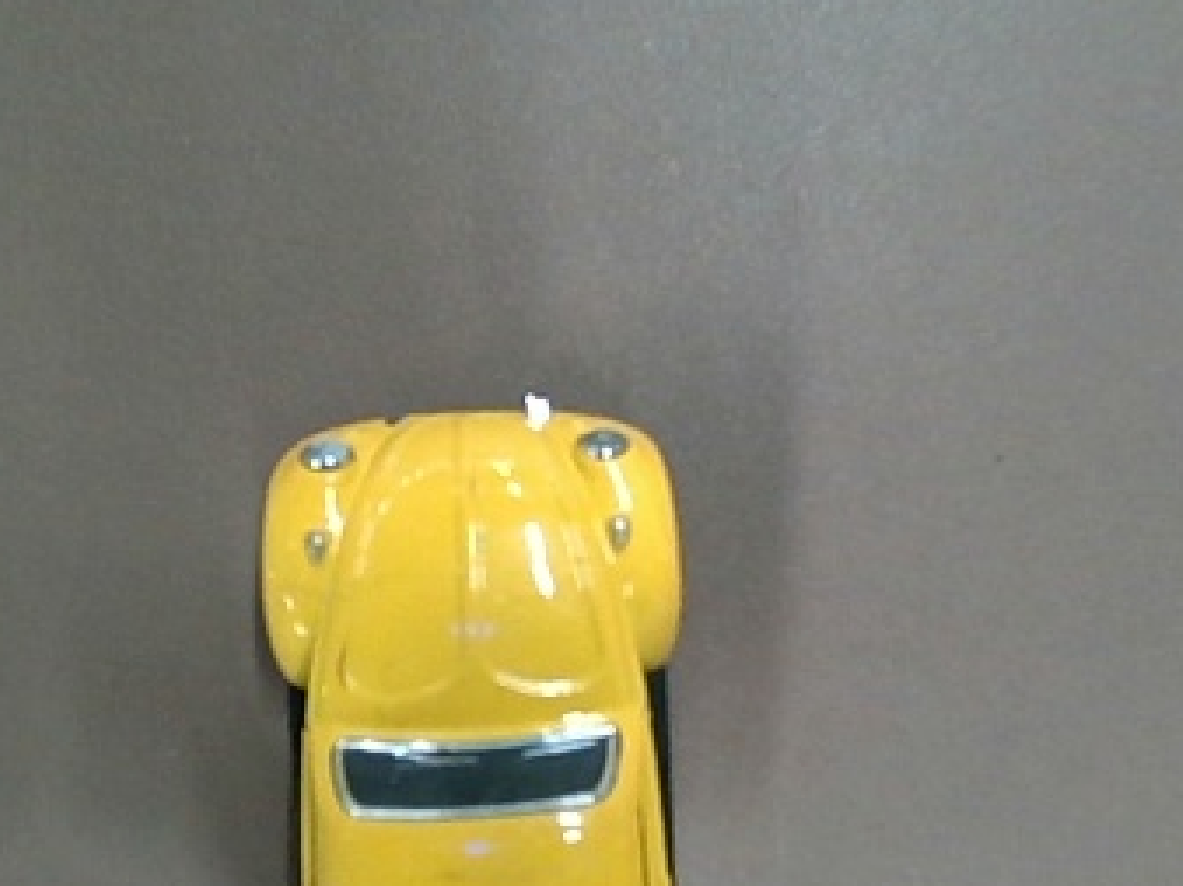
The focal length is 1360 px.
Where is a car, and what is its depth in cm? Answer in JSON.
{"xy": [477, 768], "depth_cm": 13.9}
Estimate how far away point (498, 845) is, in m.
0.138
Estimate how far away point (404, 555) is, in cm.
14.3
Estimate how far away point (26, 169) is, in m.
0.166
